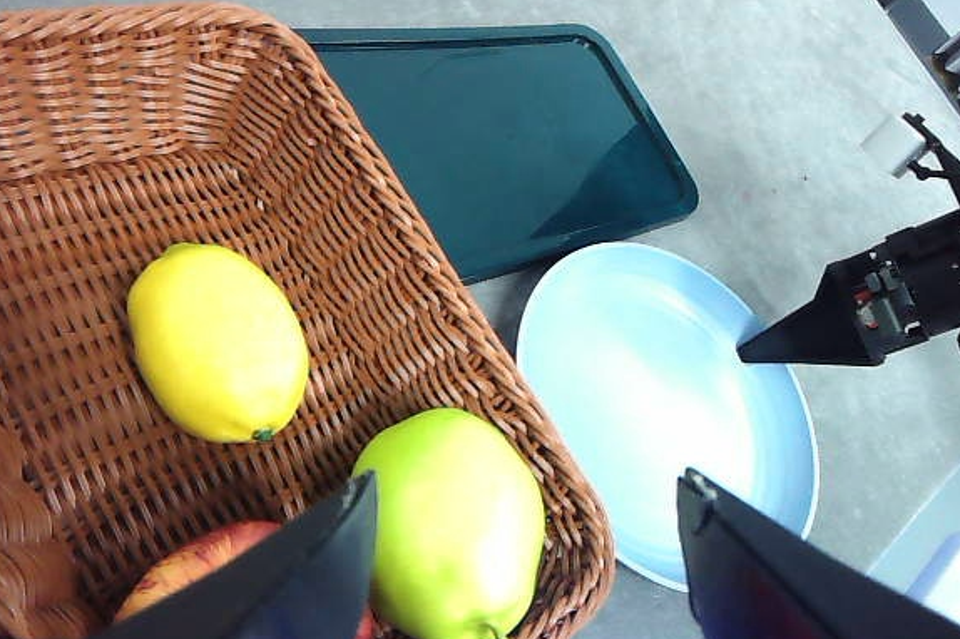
The lemon seen at (218, 343): left or right of the hand?
Answer: Left
Check whether the basket seen at (485, 367) lies right of the TCP. Yes or no?
Answer: No
In the gripper's camera frame: up or down to point at the black tray seen at (485, 141)?
Answer: Up
Do you need to move left to be aligned with the black tray seen at (485, 141)? Yes or no?
Answer: Yes
